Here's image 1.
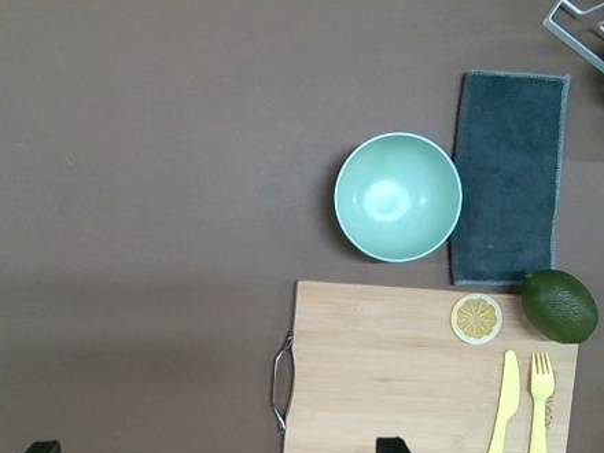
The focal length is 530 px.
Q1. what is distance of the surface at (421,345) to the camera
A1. approx. 24 in

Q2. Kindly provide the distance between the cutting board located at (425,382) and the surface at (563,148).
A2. approx. 12 in

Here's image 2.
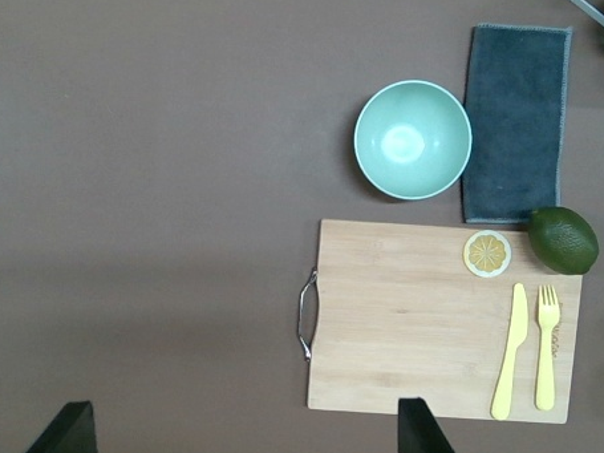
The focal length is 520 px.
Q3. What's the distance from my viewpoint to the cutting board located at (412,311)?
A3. approx. 25 in

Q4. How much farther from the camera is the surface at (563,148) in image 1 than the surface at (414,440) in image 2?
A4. 20 in

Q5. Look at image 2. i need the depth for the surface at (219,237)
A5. approx. 25 in

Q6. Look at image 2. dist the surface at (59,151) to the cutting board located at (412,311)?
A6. approx. 18 in

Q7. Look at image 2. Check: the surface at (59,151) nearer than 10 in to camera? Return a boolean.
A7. false

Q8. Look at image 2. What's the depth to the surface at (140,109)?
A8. approx. 24 in

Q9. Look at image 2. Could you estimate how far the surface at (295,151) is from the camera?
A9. approx. 24 in

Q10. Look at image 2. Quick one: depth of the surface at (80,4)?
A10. approx. 23 in

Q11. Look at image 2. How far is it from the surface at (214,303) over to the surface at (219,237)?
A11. approx. 3 in

